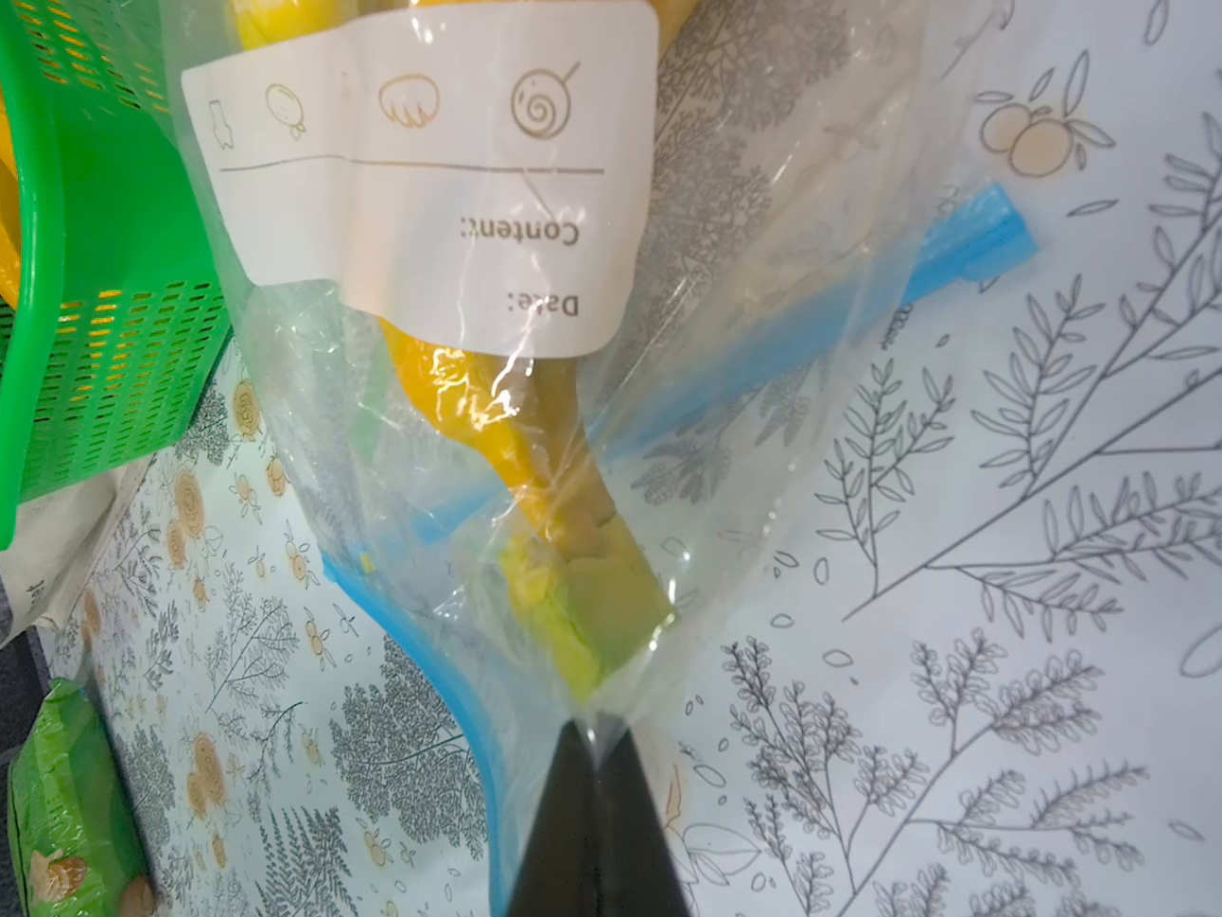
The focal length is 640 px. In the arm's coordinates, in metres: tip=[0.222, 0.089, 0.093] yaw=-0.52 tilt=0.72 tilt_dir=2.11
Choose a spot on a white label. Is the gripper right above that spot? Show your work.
White label: at (427, 147)
Where the gripper would land: (795, 566)
Gap right in the picture ~ -0.036 m
Gap up in the picture ~ 0.087 m
Picture right, in the arm's axes = (cos(yaw), sin(yaw)) = (cos(-0.52), sin(-0.52)) = (0.868, -0.497)
Picture up, in the arm's axes = (-sin(yaw), cos(yaw)) = (0.497, 0.868)
Move = gap right * picture right + gap up * picture up = -0.036 * (0.868, -0.497) + 0.087 * (0.497, 0.868) = (0.012, 0.093) m
Target = tip + move = (0.222, 0.089) + (0.012, 0.093) = (0.234, 0.182) m
Distance to move = sqrt(0.012**2 + 0.093**2) = 0.094 m
Lined up (within 0.02 m)? 0.094 >= 0.02, so no
